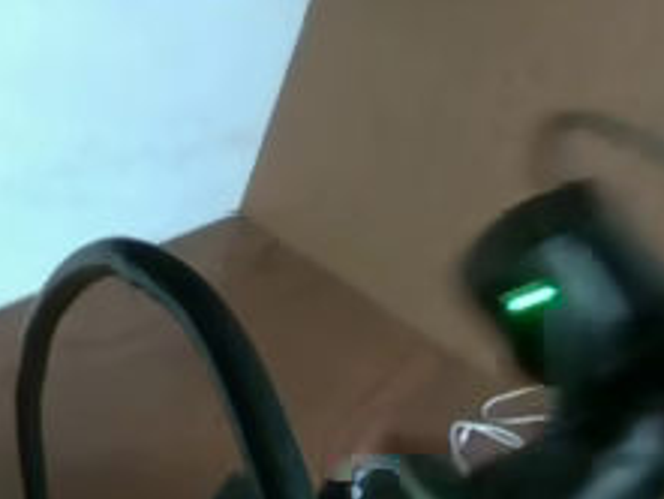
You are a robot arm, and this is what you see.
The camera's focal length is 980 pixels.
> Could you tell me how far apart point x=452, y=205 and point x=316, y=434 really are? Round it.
0.32 metres
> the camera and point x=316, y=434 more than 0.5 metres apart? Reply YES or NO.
YES
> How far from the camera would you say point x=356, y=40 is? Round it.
1.13 metres
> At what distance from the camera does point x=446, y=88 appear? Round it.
1.09 metres
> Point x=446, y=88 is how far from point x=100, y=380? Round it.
0.49 metres
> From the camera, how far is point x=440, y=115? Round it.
1.11 metres
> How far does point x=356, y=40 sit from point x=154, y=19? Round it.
0.29 metres
